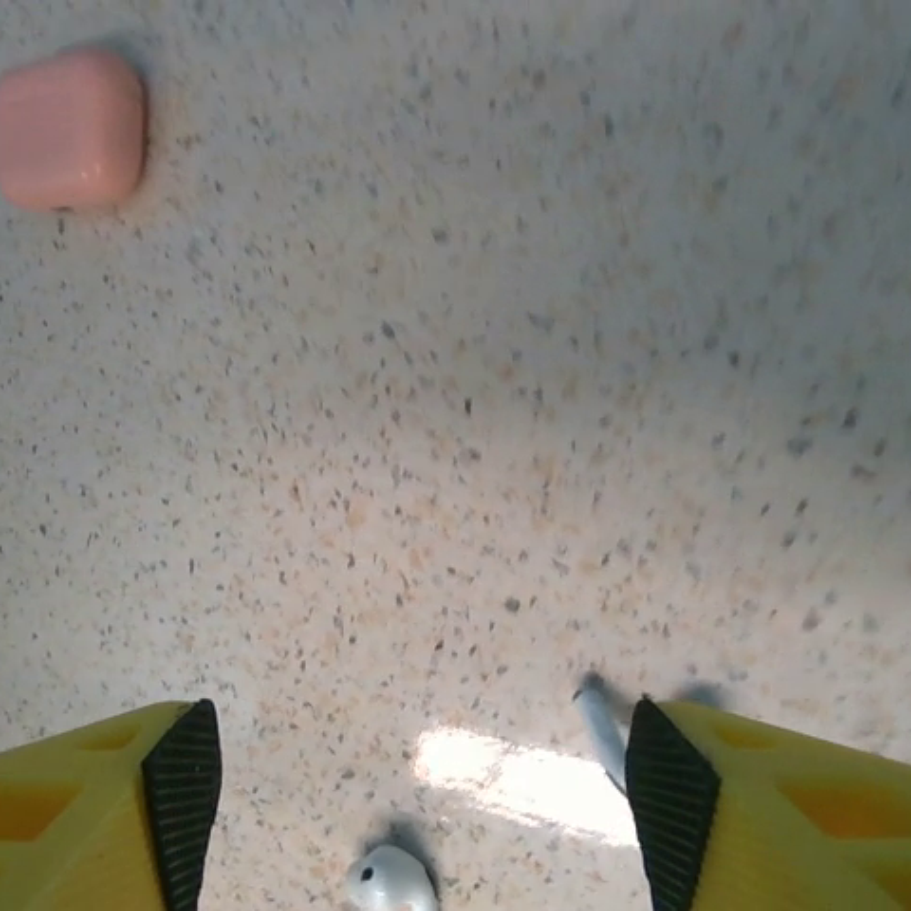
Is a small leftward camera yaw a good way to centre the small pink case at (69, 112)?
yes

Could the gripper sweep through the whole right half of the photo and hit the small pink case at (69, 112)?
no

